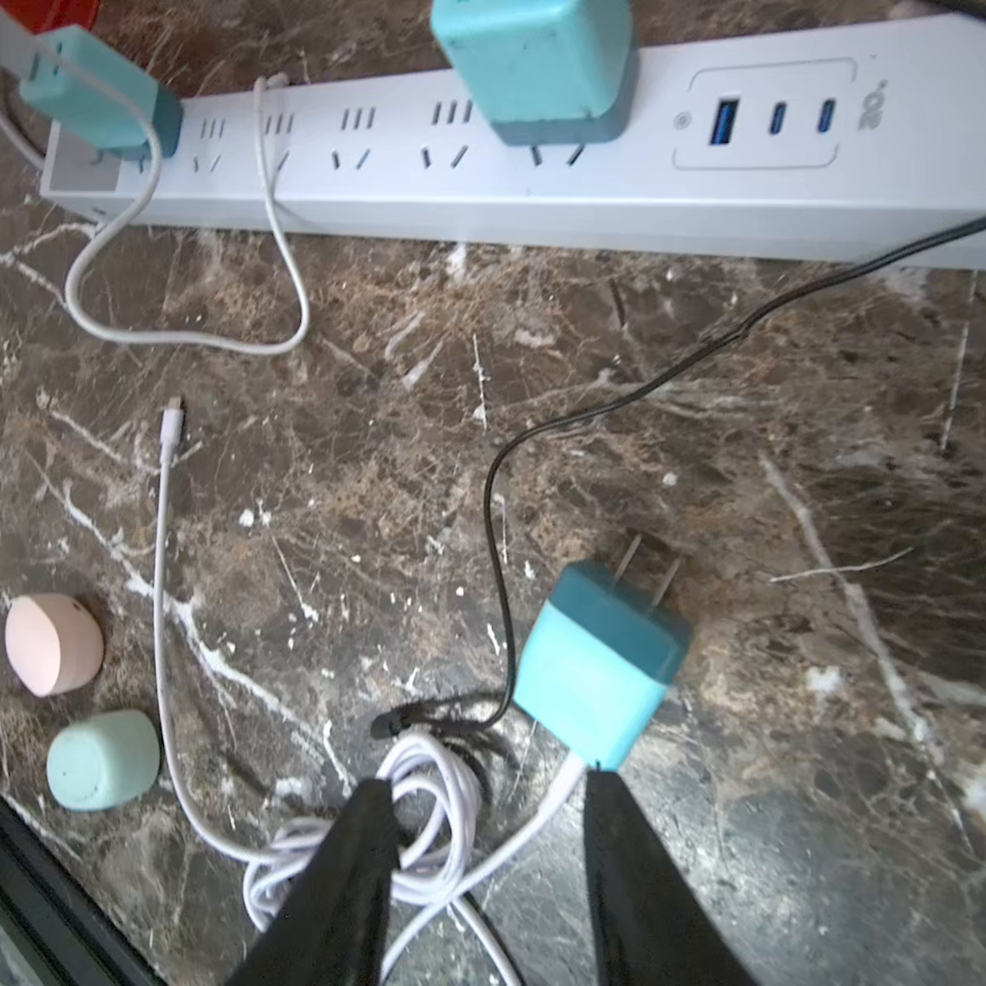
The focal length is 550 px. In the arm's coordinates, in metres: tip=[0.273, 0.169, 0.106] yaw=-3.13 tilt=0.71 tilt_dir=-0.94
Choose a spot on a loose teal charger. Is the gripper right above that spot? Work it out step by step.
Loose teal charger: at (600, 662)
Spot straight below the gripper: (598, 705)
Error right in the image ≈ 0.001 m
Error up in the image ≈ 0.011 m
Image right, in the arm's axes = (cos(yaw), sin(yaw)) = (cos(-3.13), sin(-3.13)) = (-1.000, -0.012)
Image up, in the arm's axes = (-sin(yaw), cos(yaw)) = (0.012, -1.000)
Move = error right · image right + error up · image up = 0.001 · (-1.000, -0.012) + 0.011 · (0.012, -1.000) = (-0.001, -0.011) m
New position = tip + move = (0.273, 0.169) + (-0.001, -0.011) = (0.272, 0.158) m
Distance to move = √((-0.001)² + (-0.011)²) = 0.011 m
Lined up (within 0.02 m)? 0.011 < 0.02, so yes
